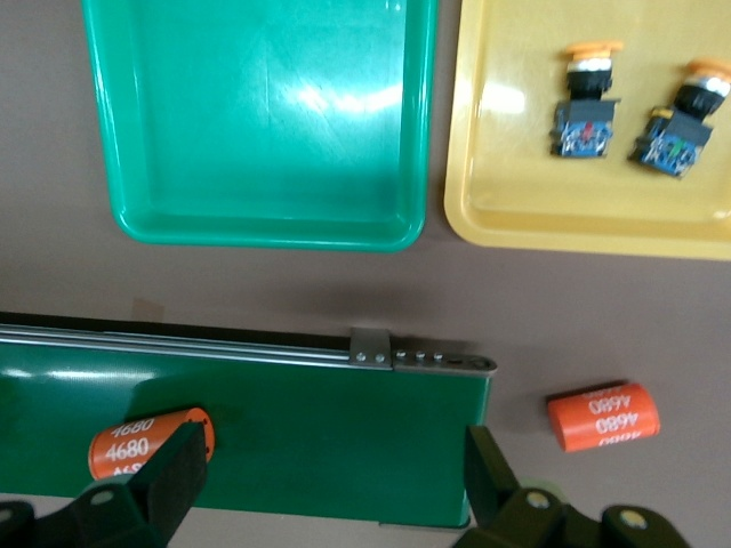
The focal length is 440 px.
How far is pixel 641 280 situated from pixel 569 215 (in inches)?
3.45

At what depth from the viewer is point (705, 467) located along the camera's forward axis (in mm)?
431

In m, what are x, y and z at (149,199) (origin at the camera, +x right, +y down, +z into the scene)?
(-0.186, -0.065, 0.373)

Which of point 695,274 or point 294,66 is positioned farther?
point 695,274

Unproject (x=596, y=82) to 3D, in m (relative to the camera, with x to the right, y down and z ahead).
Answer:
(0.162, -0.137, 0.311)

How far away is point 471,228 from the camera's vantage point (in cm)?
34.7

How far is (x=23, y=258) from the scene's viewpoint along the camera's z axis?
395 mm

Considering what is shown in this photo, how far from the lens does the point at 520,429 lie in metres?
0.427

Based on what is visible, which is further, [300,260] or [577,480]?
[577,480]

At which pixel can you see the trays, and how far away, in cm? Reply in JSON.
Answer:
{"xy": [330, 491], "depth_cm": 37.4}

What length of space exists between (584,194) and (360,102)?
0.646 feet

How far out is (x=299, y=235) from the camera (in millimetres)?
362

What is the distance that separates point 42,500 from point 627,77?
26.32 inches

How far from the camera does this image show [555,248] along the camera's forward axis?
13.82 inches

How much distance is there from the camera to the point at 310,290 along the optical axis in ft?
1.290

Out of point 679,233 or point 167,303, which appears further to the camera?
point 167,303

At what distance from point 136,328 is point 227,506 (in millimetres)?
181

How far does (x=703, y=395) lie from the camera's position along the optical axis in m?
0.408
